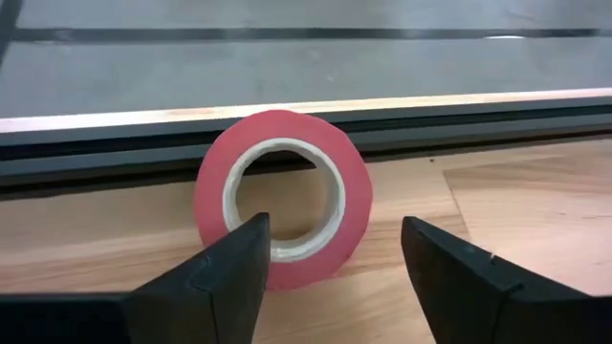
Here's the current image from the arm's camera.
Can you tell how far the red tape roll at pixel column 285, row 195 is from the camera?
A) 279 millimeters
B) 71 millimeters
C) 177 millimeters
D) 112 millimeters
C
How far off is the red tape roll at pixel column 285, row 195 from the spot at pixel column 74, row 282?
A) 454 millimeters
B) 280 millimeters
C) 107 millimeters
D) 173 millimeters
C
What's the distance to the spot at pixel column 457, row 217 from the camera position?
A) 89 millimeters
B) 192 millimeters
B
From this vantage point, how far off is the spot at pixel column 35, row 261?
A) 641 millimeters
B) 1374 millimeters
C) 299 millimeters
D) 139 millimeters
D
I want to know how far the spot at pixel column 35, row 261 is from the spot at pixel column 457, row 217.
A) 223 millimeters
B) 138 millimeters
A
